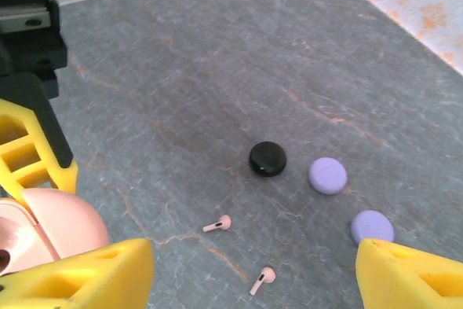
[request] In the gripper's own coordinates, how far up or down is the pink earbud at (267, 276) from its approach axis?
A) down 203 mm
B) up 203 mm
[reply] A
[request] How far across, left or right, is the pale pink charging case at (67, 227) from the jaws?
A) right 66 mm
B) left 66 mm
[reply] B
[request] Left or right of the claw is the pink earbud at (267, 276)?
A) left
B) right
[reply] B
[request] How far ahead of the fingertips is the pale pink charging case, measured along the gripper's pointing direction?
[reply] 13 mm
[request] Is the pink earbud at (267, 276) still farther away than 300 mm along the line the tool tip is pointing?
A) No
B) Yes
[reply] A
